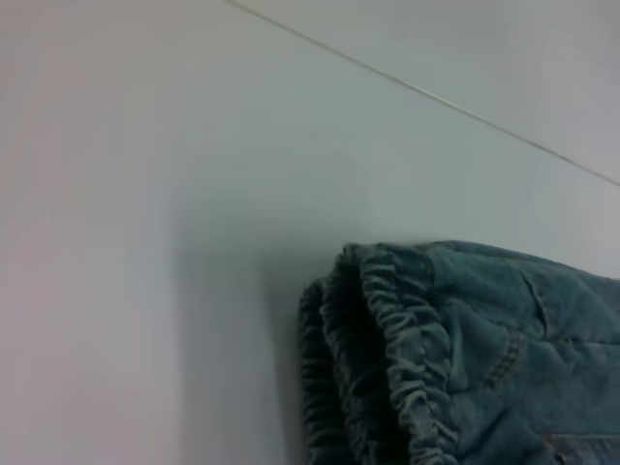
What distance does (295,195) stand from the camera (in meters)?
0.290

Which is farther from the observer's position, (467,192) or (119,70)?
(467,192)

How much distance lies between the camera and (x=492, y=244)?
36.0cm

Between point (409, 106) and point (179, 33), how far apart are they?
16.2 centimetres

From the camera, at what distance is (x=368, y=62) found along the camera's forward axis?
0.395 metres

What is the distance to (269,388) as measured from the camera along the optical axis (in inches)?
9.01

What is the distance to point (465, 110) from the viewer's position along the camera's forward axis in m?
0.436

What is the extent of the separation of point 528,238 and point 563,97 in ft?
0.793

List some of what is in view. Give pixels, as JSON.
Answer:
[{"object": "gathered waist", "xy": [397, 339]}]

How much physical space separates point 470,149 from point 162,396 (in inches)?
11.19

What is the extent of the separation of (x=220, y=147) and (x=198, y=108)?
23 millimetres

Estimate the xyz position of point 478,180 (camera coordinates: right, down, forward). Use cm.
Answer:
(11.5, -3.6, 39.1)

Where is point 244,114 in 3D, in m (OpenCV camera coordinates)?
(-0.030, -0.061, 0.300)

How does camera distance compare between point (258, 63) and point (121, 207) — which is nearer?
point (121, 207)

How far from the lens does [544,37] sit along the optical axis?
63.3cm

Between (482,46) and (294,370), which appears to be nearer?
(294,370)

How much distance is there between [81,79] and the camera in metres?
0.254

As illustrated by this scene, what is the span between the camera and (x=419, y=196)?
346 mm
